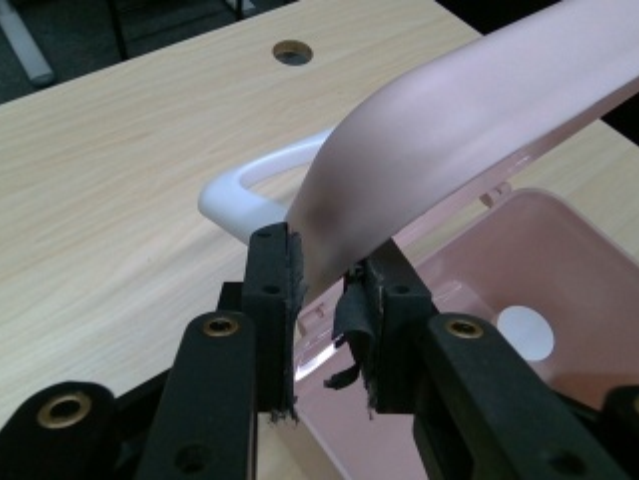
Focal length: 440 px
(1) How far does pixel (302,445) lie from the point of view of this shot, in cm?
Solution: Depth: 25.6 centimeters.
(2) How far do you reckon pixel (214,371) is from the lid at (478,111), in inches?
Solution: roughly 2.5 inches
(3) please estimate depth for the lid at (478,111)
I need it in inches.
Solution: Around 3.2 inches.
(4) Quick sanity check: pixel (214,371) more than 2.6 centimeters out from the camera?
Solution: yep
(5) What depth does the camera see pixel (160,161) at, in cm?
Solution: Pixel (160,161) sits about 41.3 centimeters away.
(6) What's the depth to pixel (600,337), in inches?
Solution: Around 12.3 inches.
